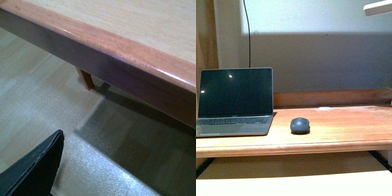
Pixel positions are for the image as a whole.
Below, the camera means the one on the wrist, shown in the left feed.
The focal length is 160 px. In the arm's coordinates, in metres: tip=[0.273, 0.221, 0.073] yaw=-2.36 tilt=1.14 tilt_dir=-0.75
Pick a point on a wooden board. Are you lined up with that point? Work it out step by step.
Wooden board: pixel (148, 57)
Spot straight below the gripper: (127, 137)
Gap right in the image ≈ 0.015 m
Gap up in the image ≈ 0.051 m
Image right, in the arm's axes = (cos(yaw), sin(yaw)) = (cos(-2.36), sin(-2.36)) = (-0.710, -0.704)
Image up, in the arm's axes = (-sin(yaw), cos(yaw)) = (0.704, -0.710)
Move = gap right × image right + gap up × image up = 0.015 × (-0.710, -0.704) + 0.051 × (0.704, -0.710) = (0.025, -0.047) m
Target = tip + move = (0.273, 0.221) + (0.025, -0.047) = (0.298, 0.174) m
Distance to move = √(0.025² + (-0.047)²) = 0.053 m
Lined up (within 0.02 m)? 0.053 ≥ 0.02, so no
